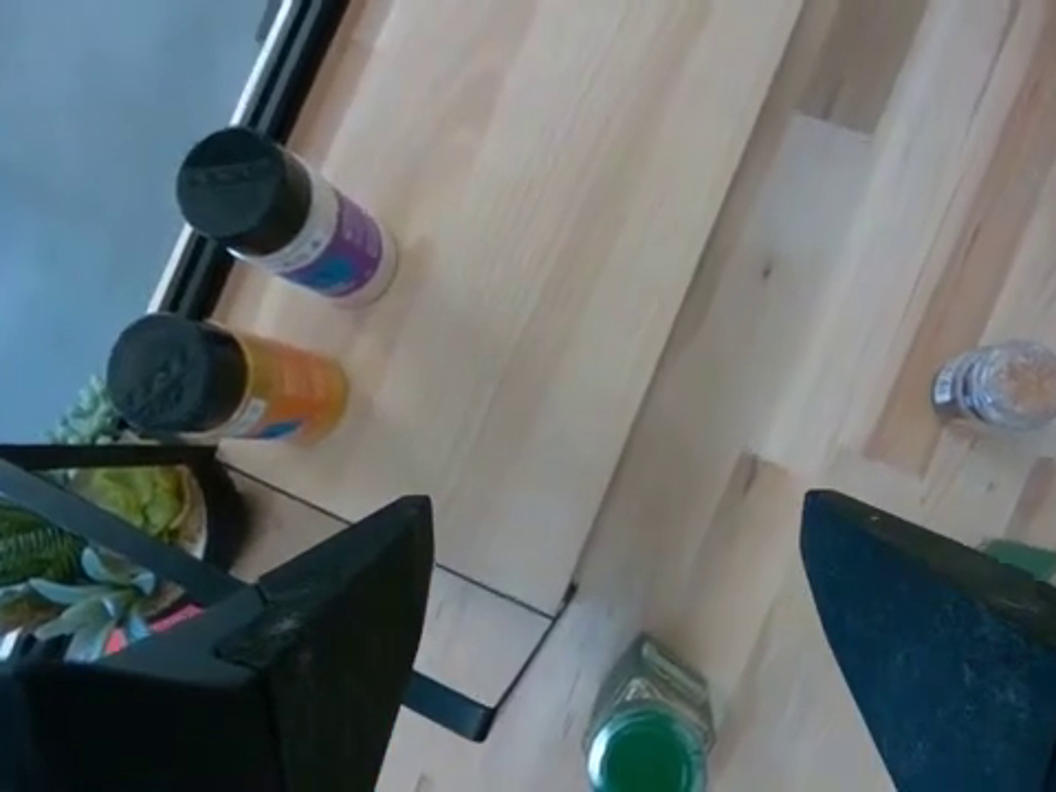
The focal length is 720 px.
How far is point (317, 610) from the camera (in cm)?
6.9
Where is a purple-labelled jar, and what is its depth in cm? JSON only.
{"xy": [260, 201], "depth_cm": 25.7}
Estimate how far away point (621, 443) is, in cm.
33.8
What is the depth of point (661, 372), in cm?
38.1
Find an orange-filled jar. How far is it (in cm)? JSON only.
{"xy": [212, 383], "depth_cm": 26.0}
